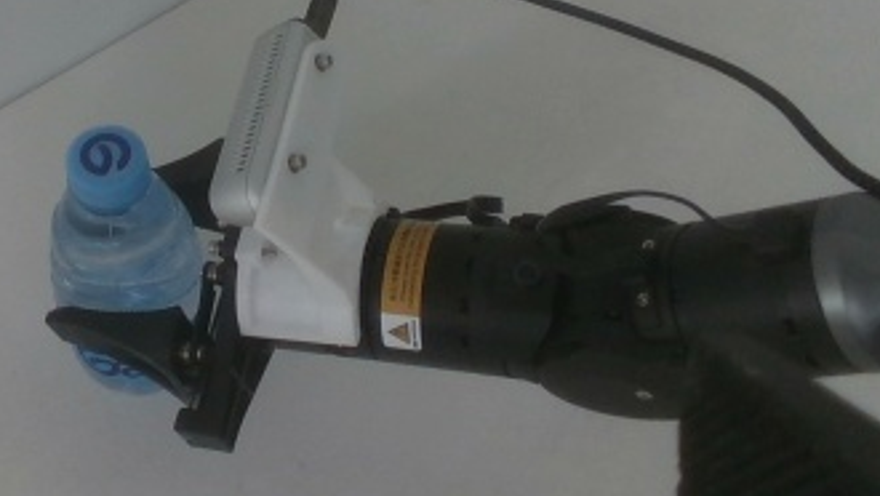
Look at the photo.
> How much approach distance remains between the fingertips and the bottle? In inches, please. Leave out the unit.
13.2
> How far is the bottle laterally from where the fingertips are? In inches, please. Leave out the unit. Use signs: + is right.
-2.4
